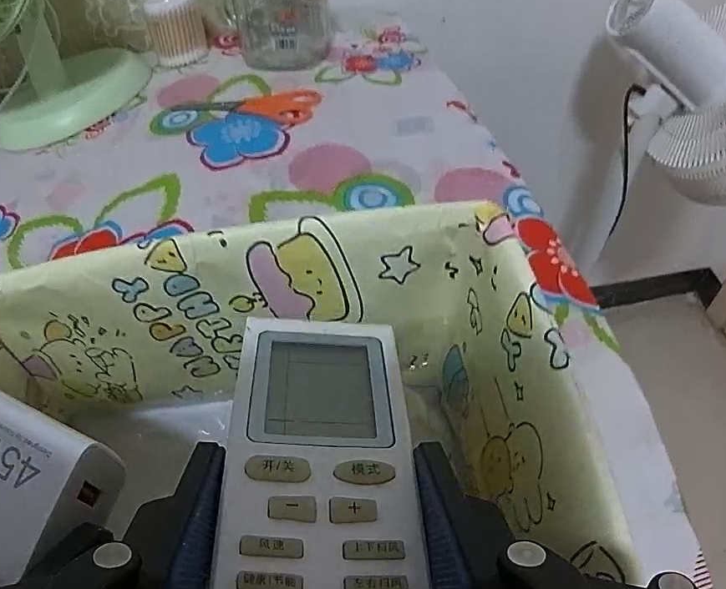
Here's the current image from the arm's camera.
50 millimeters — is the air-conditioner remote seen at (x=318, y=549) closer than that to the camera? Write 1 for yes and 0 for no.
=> 0
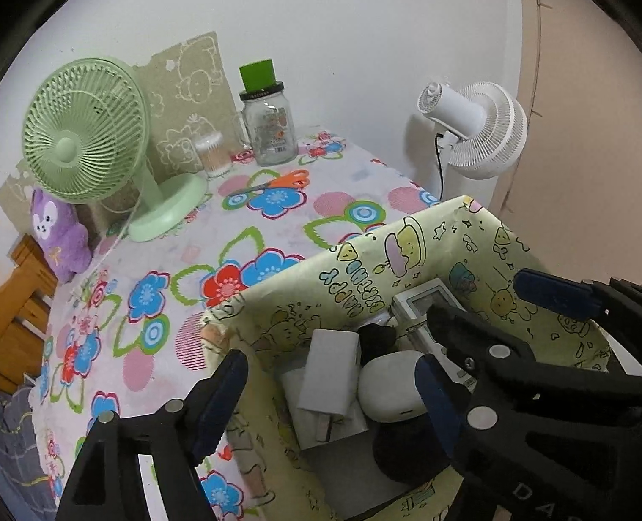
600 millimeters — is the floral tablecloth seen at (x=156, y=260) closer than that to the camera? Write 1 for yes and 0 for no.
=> 1
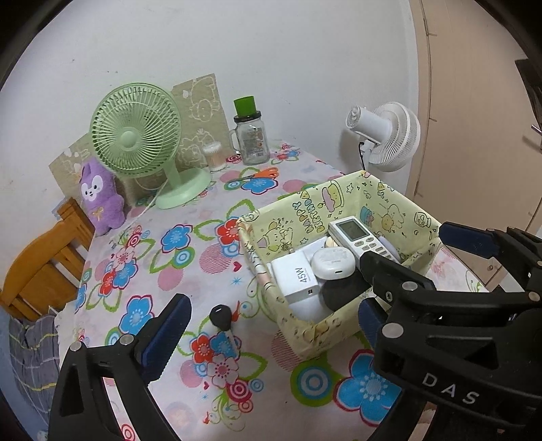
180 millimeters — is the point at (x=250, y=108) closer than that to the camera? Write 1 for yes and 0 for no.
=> 0
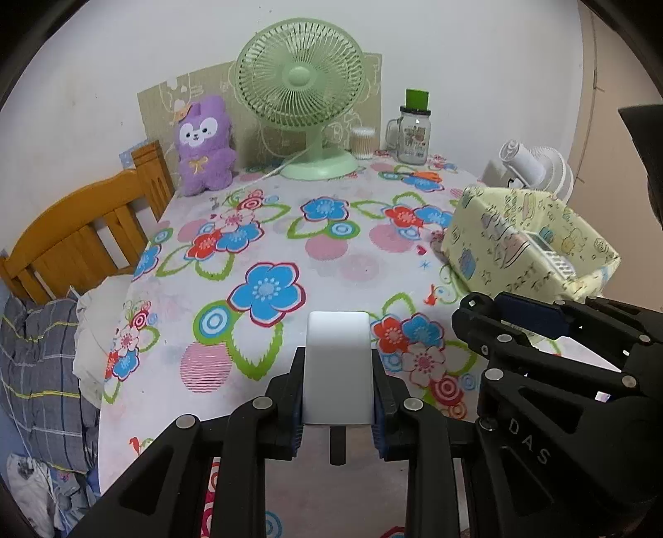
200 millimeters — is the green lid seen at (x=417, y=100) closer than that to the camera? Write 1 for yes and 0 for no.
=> 0
